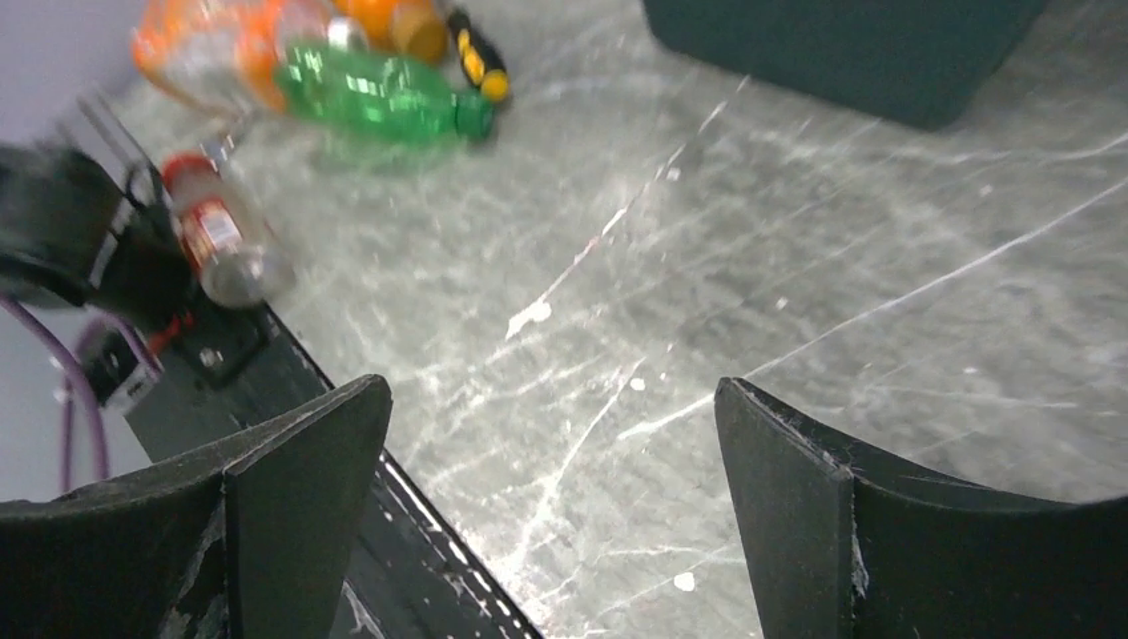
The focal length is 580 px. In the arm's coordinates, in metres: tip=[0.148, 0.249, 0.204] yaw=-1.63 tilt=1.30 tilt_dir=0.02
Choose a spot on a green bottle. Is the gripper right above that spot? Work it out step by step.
Green bottle: pixel (366, 92)
Spot straight below the gripper: (660, 487)
Gap right in the image: about -0.188 m
Gap up in the image: about 0.276 m
Image right, in the arm's axes = (cos(yaw), sin(yaw)) = (cos(-1.63), sin(-1.63)) = (-0.059, -0.998)
Image up, in the arm's axes = (-sin(yaw), cos(yaw)) = (0.998, -0.059)
Move = gap right * image right + gap up * image up = -0.188 * (-0.059, -0.998) + 0.276 * (0.998, -0.059) = (0.287, 0.171) m
New position = tip + move = (0.148, 0.249) + (0.287, 0.171) = (0.435, 0.420) m
Length of the move = sqrt(0.287^2 + 0.171^2) = 0.334 m
Lined up (within 0.02 m)? 0.334 >= 0.02, so no
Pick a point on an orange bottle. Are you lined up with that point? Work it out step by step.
Orange bottle: pixel (405, 27)
Spot straight below the gripper: (660, 487)
Gap right in the image: about -0.165 m
Gap up in the image: about 0.338 m
Image right, in the arm's axes = (cos(yaw), sin(yaw)) = (cos(-1.63), sin(-1.63)) = (-0.059, -0.998)
Image up, in the arm's axes = (-sin(yaw), cos(yaw)) = (0.998, -0.059)
Move = gap right * image right + gap up * image up = -0.165 * (-0.059, -0.998) + 0.338 * (0.998, -0.059) = (0.347, 0.145) m
New position = tip + move = (0.148, 0.249) + (0.347, 0.145) = (0.495, 0.394) m
Length of the move = sqrt(0.347^2 + 0.145^2) = 0.376 m
Lined up (within 0.02 m)? 0.376 >= 0.02, so no
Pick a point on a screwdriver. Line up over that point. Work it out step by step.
Screwdriver: pixel (479, 59)
Spot straight below the gripper: (660, 487)
Gap right in the image: about -0.107 m
Gap up in the image: about 0.300 m
Image right, in the arm's axes = (cos(yaw), sin(yaw)) = (cos(-1.63), sin(-1.63)) = (-0.059, -0.998)
Image up, in the arm's axes = (-sin(yaw), cos(yaw)) = (0.998, -0.059)
Move = gap right * image right + gap up * image up = -0.107 * (-0.059, -0.998) + 0.300 * (0.998, -0.059) = (0.306, 0.089) m
New position = tip + move = (0.148, 0.249) + (0.306, 0.089) = (0.454, 0.338) m
Length of the move = sqrt(0.306^2 + 0.089^2) = 0.319 m
Lined up to begin with (within 0.02 m)? 0.319 >= 0.02, so no
